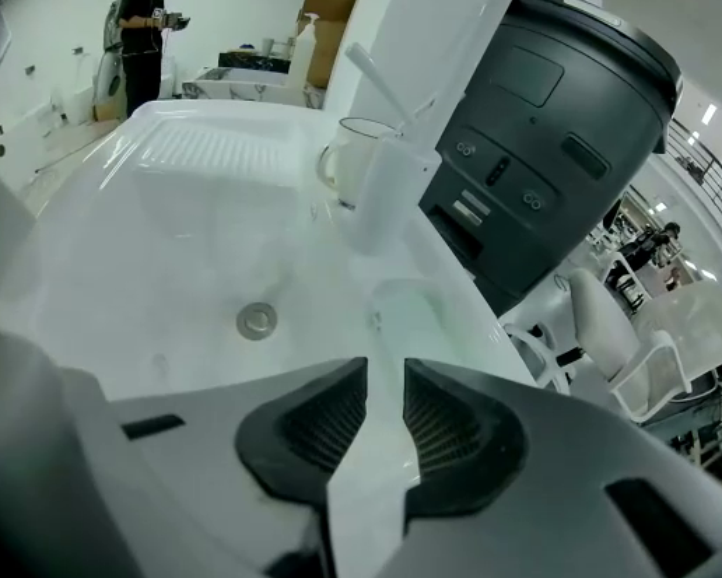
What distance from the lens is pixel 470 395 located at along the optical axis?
0.068 metres

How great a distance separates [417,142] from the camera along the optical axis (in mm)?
127

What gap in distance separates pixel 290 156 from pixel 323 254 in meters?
0.279

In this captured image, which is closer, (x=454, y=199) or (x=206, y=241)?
(x=206, y=241)

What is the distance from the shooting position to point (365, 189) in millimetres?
180

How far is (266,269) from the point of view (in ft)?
1.114

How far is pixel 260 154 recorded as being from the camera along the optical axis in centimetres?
34.5

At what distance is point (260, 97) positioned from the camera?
0.483m

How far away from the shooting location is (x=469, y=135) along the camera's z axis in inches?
16.71

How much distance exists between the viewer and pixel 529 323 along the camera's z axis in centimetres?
97.1

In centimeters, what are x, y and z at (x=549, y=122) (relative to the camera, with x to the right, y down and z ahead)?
(41.2, -35.8, 26.7)

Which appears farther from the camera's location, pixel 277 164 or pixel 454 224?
pixel 454 224

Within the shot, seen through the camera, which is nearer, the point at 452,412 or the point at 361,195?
the point at 452,412

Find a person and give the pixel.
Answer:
(146, 18)

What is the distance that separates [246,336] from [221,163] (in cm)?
29.0

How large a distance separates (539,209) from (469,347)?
0.461 m

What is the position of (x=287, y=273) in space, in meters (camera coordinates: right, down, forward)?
(-0.121, -0.024, 0.342)

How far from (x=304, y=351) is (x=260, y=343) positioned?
68mm
